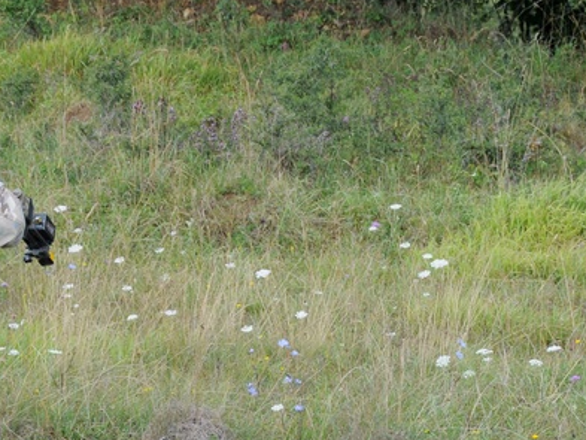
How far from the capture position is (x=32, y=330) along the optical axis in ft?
42.2

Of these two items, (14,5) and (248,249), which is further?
(14,5)

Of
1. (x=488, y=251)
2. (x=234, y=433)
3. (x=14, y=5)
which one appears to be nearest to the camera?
(x=234, y=433)

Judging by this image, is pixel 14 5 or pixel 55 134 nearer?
pixel 55 134

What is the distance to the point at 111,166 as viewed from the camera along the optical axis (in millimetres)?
16995

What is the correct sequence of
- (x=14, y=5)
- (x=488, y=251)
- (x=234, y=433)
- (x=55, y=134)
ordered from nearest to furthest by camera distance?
(x=234, y=433) → (x=488, y=251) → (x=55, y=134) → (x=14, y=5)

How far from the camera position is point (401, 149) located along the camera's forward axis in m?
17.7

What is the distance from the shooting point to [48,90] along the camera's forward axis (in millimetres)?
19434

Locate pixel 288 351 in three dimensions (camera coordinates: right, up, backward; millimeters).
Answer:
(-19, -535, -12709)

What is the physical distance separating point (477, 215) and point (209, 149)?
2.12 metres

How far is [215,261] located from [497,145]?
3.10 m

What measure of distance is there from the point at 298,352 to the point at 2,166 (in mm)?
5002

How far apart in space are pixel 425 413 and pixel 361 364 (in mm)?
1070

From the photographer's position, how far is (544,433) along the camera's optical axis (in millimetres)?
11222

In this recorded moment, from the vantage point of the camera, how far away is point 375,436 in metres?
11.0

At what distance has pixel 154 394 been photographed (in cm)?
1165

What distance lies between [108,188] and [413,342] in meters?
4.04

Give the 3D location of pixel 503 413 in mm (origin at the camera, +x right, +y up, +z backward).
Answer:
(782, -721, -11551)

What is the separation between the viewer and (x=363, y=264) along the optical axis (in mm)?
14878

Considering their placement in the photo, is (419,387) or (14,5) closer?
(419,387)

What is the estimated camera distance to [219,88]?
20041 millimetres

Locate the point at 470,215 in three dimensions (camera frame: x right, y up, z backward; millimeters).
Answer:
(920, 24, -16140)

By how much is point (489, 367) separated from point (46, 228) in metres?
4.00
